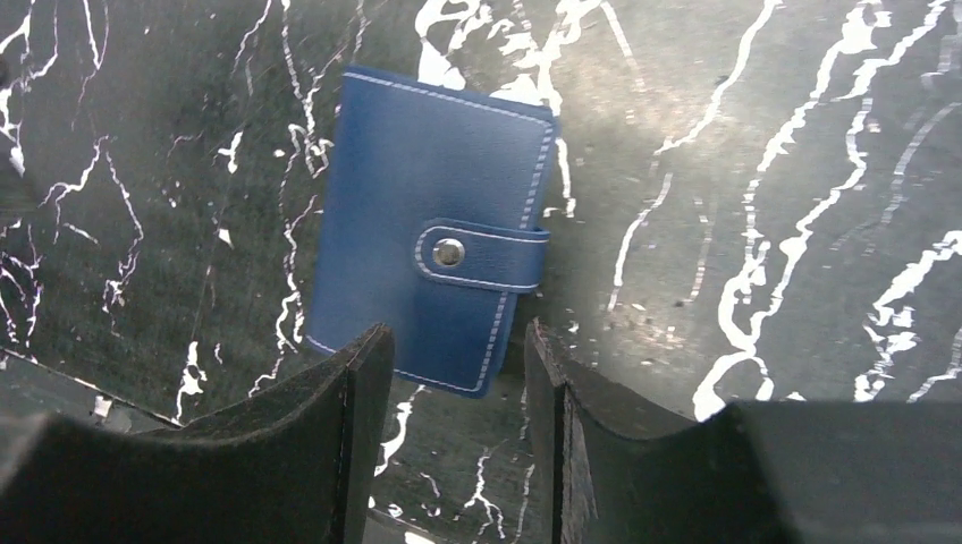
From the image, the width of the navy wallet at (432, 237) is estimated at 3 inches.
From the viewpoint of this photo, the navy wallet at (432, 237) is 6 inches away.
